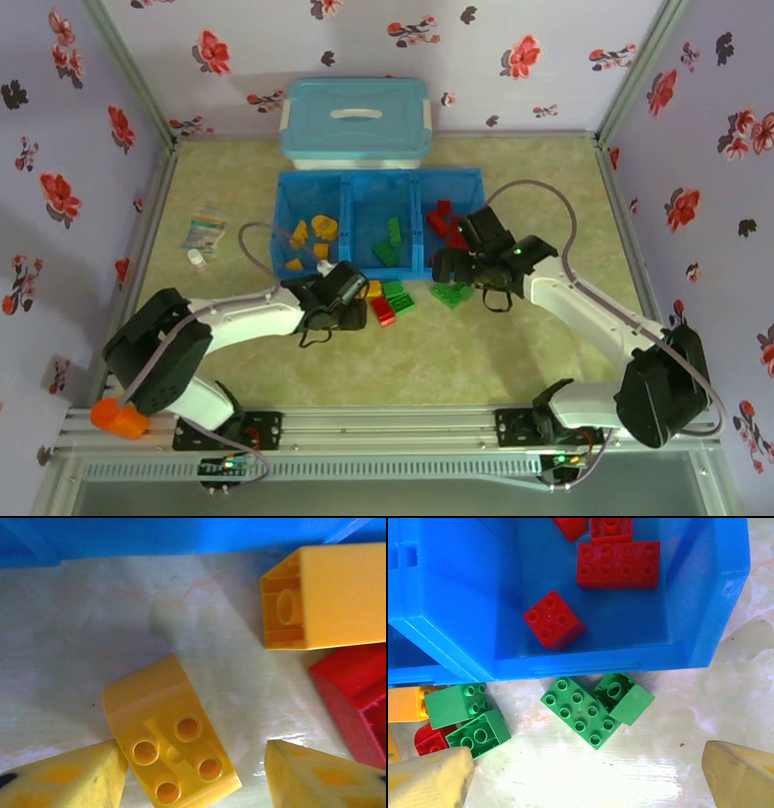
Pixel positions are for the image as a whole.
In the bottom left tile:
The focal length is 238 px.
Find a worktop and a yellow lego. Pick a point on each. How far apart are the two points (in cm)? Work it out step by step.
Worktop: pixel (73, 638), depth ≈ 9.5 cm
Yellow lego: pixel (172, 729), depth ≈ 7.9 cm
Gap across the image ≈ 5.2 cm
Depth gap = 9.5 - 7.9 = 1.6 cm
Total distance = sqrt(gap across the image^2 + depth gap^2) = sqrt(5.2^2 + 1.6^2) = 5.4 cm
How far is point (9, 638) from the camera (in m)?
0.092
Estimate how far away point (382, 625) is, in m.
0.077
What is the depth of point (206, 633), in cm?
10.1
